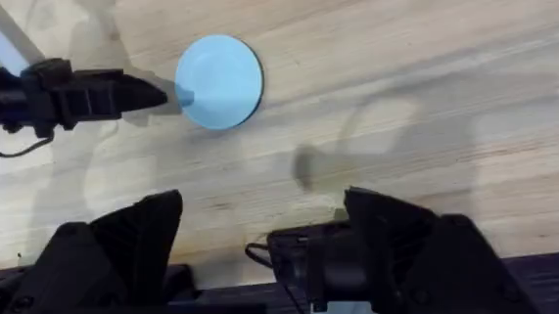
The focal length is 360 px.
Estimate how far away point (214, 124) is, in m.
0.451
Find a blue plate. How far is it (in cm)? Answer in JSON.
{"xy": [219, 80], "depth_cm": 44.4}
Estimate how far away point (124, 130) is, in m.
0.494
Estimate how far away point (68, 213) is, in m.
0.538
